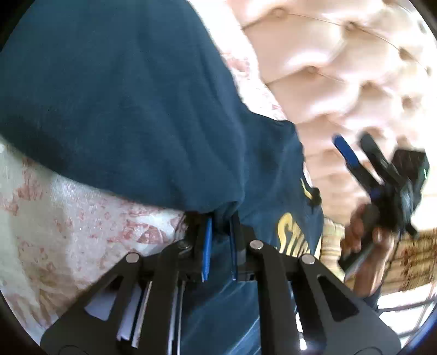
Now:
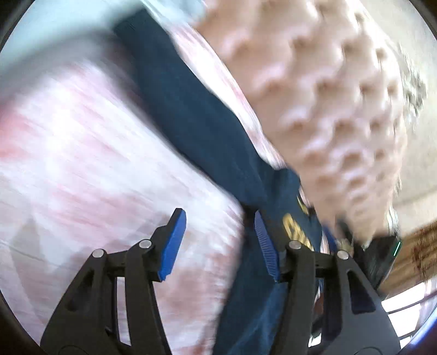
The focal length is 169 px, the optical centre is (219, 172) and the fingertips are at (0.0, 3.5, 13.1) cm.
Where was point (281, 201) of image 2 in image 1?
[277, 186]
